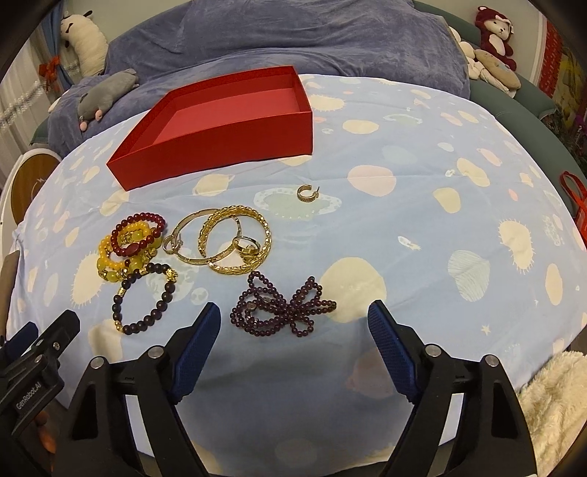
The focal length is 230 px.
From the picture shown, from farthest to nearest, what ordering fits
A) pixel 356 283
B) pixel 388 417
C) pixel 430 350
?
pixel 356 283 → pixel 388 417 → pixel 430 350

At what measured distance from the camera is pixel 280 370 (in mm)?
120

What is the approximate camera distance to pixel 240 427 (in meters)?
0.100

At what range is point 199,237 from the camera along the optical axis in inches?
6.59

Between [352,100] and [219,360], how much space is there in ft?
1.269

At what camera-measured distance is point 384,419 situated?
9.6 cm

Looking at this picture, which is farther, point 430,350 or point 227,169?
point 227,169

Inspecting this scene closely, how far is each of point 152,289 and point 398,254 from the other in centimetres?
19.1

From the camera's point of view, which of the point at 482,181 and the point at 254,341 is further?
the point at 482,181

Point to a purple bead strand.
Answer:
(283, 312)

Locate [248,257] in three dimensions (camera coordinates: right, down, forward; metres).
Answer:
(-0.034, 0.008, 0.163)

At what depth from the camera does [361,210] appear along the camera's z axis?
0.180 m

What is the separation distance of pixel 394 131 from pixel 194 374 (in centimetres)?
31.5

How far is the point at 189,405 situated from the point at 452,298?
0.633 feet

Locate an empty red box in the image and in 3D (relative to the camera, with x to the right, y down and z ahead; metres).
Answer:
(224,125), at (-0.065, -0.112, 0.181)

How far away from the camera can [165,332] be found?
135mm

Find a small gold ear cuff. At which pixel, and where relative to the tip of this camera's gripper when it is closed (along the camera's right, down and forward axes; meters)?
(306, 193), offset (0.009, -0.083, 0.064)

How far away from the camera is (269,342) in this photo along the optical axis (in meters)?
0.130

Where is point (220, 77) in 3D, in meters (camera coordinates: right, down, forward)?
(-0.133, -0.304, 0.308)

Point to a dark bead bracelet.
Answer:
[147,301]

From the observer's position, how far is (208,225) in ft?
0.581
